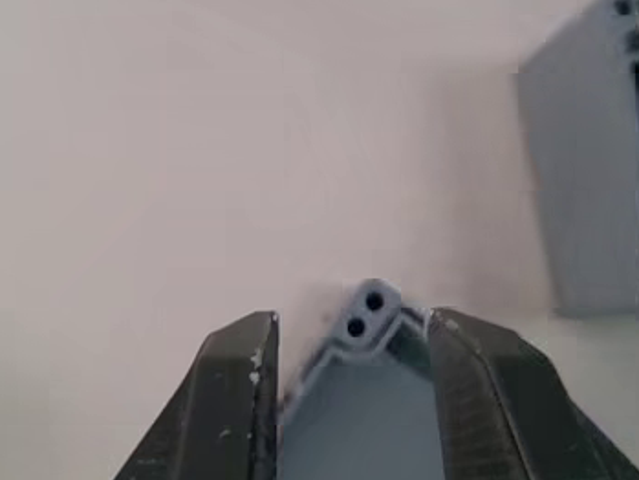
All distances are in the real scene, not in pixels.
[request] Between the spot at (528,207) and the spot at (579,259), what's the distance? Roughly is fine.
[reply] 1 in
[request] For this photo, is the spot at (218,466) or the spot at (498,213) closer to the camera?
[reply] The spot at (218,466) is closer.
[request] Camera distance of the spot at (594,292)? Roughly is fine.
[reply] About 7 in.
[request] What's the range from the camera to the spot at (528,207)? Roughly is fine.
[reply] It's 8 in away.
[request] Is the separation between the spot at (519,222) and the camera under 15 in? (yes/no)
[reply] Yes
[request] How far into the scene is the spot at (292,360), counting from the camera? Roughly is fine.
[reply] About 7 in.
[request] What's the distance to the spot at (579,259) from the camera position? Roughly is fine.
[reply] Maybe 7 in.
